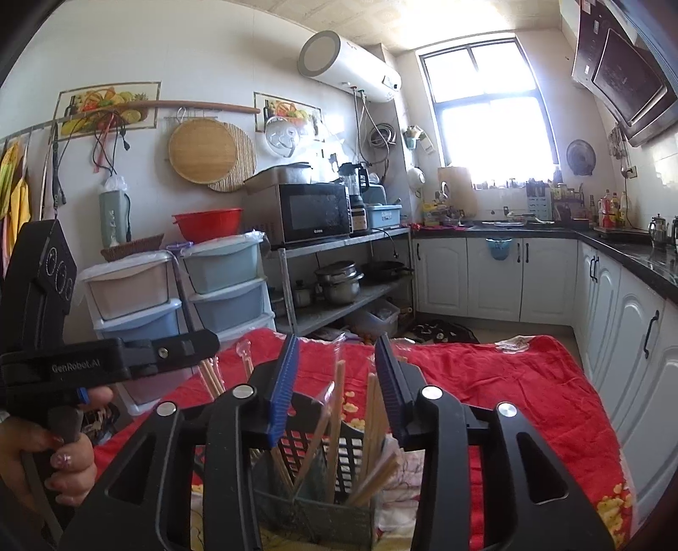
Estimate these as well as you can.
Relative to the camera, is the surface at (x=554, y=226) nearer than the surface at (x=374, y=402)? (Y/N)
N
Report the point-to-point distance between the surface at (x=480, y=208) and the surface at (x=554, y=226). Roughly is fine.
Approximately 0.7 meters.
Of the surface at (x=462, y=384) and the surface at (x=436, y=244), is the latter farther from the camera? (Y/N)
Y
